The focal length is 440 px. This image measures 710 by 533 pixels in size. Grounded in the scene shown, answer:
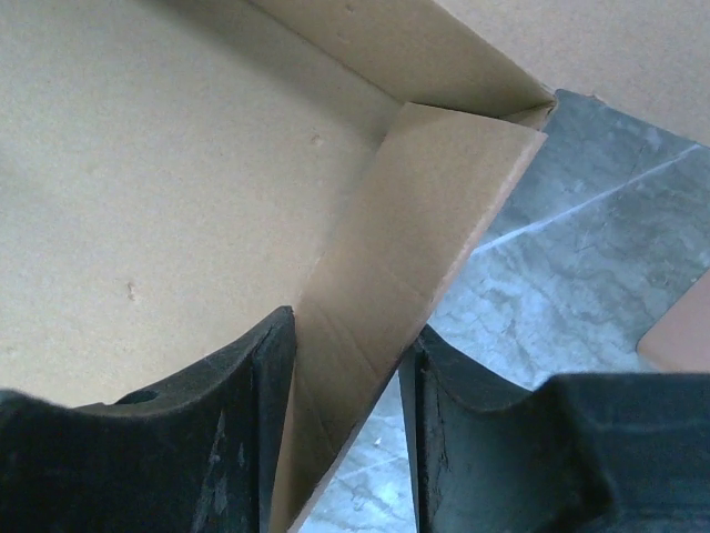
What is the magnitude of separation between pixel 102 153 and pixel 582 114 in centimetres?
16.9

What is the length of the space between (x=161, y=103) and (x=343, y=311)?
8.9 centimetres

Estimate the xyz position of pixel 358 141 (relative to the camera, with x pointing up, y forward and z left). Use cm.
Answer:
(4.2, 15.0, 0.2)

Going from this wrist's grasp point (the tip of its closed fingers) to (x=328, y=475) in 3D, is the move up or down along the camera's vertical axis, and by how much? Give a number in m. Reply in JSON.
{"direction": "down", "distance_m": 0.043}

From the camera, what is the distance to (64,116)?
5.48 inches

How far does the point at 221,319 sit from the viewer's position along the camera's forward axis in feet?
0.527

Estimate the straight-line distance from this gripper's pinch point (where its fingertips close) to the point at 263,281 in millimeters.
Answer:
36

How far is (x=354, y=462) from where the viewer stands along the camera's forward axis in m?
0.186

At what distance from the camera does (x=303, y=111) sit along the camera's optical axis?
146 millimetres

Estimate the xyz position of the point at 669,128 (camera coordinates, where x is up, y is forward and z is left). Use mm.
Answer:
(52, 166, -118)

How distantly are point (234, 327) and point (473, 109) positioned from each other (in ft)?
0.363

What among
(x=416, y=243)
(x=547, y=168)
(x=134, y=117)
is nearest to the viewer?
(x=416, y=243)

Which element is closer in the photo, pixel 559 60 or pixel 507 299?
pixel 559 60

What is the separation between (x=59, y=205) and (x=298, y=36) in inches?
3.86

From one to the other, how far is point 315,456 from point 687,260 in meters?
0.170

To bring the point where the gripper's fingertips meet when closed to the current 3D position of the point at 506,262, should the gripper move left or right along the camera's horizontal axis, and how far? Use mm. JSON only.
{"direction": "right", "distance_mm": 59}

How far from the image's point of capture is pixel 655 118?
6.46 inches

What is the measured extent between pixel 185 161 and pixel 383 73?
0.071 m

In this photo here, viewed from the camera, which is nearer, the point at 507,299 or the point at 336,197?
the point at 336,197

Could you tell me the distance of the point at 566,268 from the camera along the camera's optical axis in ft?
0.575

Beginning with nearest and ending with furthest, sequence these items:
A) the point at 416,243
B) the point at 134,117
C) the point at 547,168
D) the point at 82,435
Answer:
the point at 82,435, the point at 416,243, the point at 134,117, the point at 547,168

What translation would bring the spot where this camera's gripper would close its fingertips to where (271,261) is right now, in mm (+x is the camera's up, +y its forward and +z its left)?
(17, 7, 30)

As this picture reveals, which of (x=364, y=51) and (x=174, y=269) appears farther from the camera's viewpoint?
(x=174, y=269)

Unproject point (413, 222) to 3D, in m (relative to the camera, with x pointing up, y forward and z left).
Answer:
(0.011, 0.122, -0.014)

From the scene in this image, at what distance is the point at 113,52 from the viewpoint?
13.6cm

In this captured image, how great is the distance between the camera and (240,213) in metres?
0.152

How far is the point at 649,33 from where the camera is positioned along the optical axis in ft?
0.512
